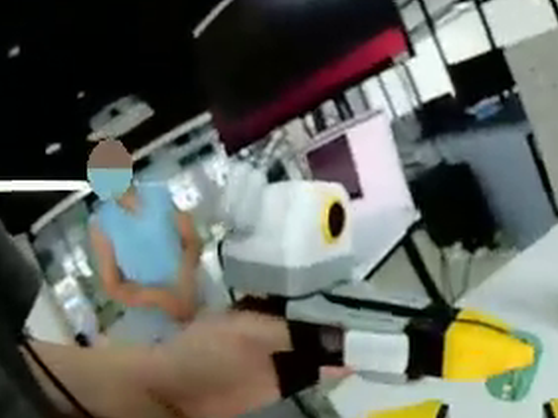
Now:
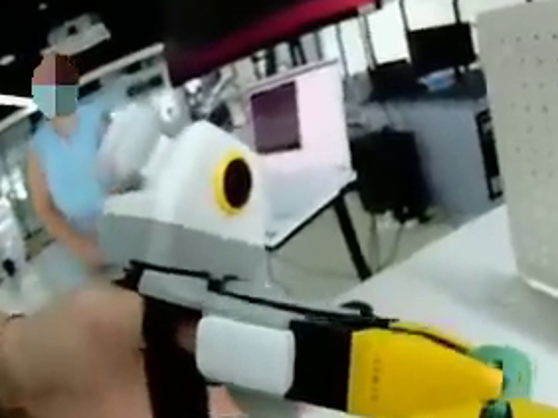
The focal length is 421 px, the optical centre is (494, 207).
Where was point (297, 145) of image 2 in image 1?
[359, 194]
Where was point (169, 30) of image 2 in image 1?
[214, 103]
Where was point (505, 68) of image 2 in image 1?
[540, 92]
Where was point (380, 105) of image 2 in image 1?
[433, 142]
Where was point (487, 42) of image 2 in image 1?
[520, 70]
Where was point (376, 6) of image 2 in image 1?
[410, 53]
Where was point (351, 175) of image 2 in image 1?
[415, 214]
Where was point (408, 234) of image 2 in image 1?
[478, 263]
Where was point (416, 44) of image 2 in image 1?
[457, 76]
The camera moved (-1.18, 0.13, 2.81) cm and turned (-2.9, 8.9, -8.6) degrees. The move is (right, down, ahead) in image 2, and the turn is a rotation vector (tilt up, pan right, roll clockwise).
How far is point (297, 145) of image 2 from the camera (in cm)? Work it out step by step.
Same point in image 1: (359, 194)
Lens distortion: too large to triangulate
Depth by eye: about 84.9 cm
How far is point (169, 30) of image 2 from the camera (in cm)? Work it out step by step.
Same point in image 1: (214, 103)
Lens distortion: too large to triangulate
Depth by eye: about 68.9 cm
